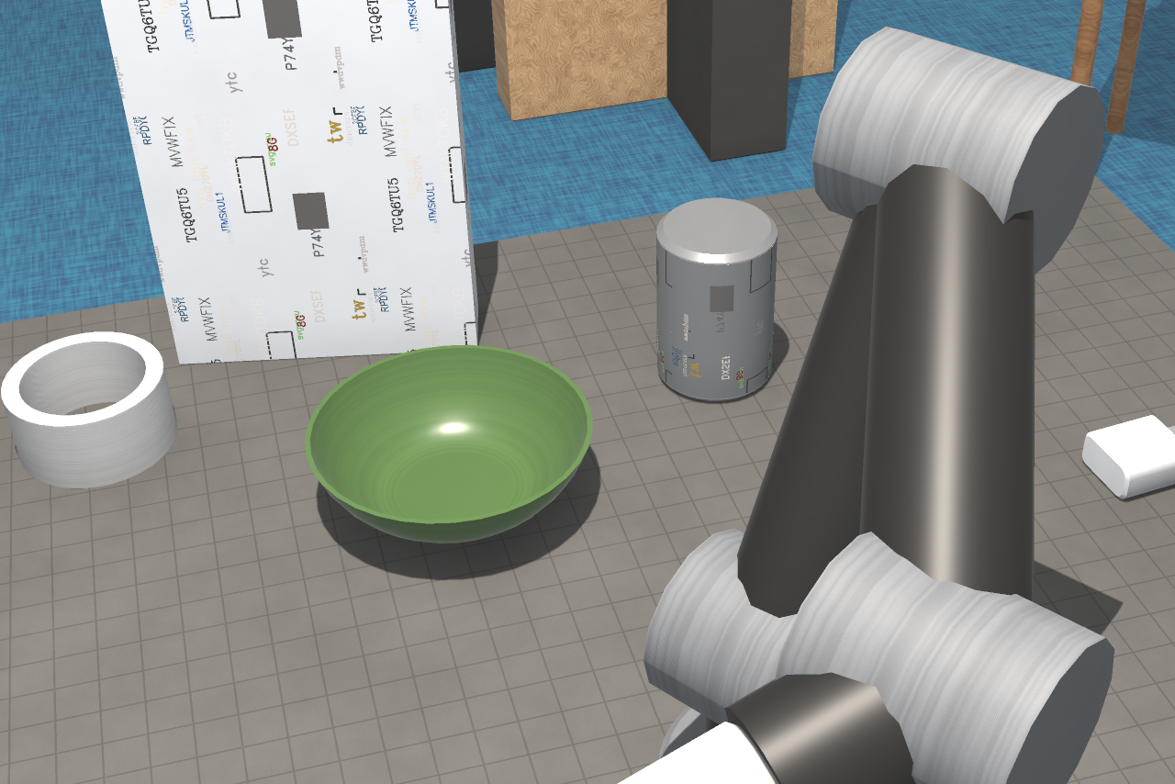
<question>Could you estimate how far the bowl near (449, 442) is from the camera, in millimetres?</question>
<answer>1039</answer>
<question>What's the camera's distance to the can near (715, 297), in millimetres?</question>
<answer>1021</answer>
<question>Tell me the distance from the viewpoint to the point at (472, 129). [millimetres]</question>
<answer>2802</answer>
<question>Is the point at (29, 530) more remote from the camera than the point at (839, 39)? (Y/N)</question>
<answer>N</answer>
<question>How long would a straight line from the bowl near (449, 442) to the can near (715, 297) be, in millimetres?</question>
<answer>185</answer>
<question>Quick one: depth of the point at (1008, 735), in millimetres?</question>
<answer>540</answer>
